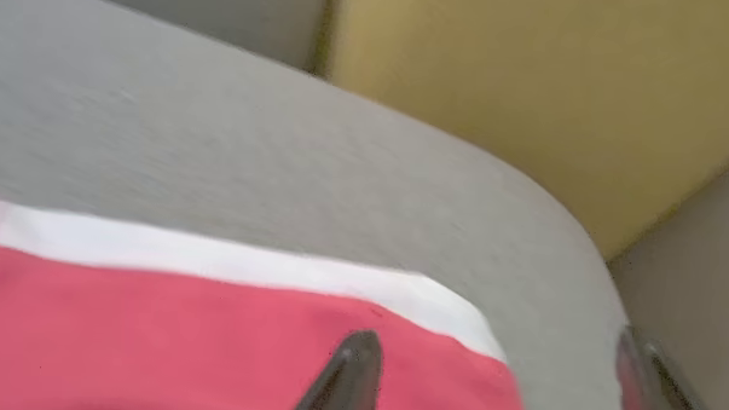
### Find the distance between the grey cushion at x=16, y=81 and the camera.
24.2 cm

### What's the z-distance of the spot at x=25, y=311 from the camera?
18.0 cm

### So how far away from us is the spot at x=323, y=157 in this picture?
28.3 cm

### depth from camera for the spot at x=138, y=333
18.5 cm

